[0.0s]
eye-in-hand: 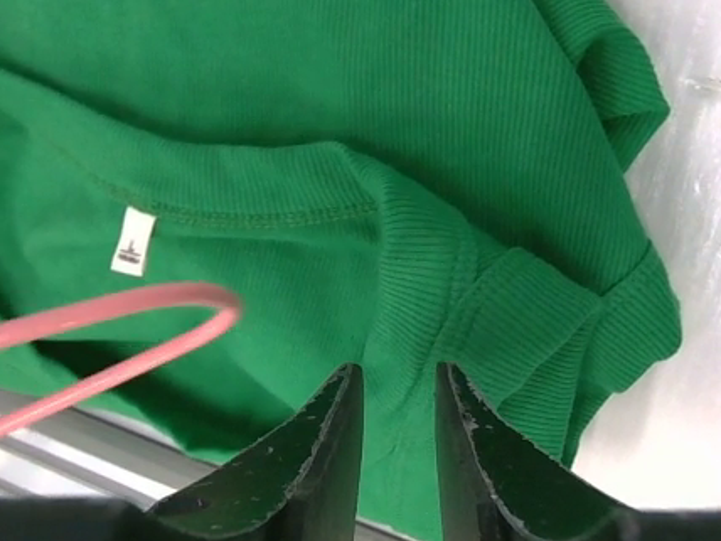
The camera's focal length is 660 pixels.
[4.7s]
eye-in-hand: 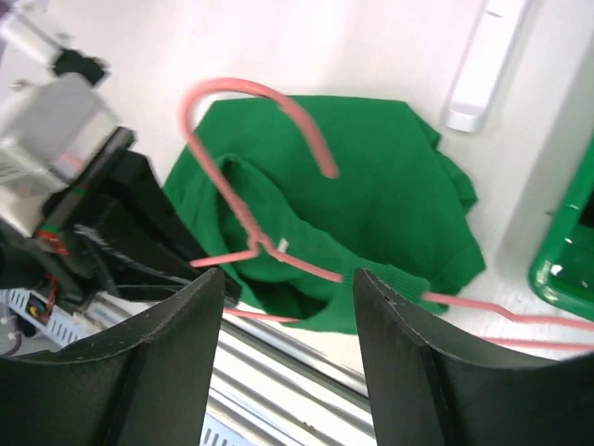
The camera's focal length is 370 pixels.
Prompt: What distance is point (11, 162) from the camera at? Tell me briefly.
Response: Estimated at 12.6cm.

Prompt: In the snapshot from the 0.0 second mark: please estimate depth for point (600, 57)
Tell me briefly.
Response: About 15.0cm from the camera.

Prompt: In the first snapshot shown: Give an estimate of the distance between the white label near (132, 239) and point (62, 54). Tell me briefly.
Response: 6.2cm

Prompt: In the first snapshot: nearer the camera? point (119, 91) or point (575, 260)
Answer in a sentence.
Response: It's point (575, 260).

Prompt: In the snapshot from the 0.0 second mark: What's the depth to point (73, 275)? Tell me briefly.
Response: Roughly 23.7cm from the viewpoint.

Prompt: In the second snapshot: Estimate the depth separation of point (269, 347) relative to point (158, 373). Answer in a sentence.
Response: Point (269, 347) is 29.4cm farther back.

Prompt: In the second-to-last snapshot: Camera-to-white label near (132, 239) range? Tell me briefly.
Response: 19.0cm from the camera.

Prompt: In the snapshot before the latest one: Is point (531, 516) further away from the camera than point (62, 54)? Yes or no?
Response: No

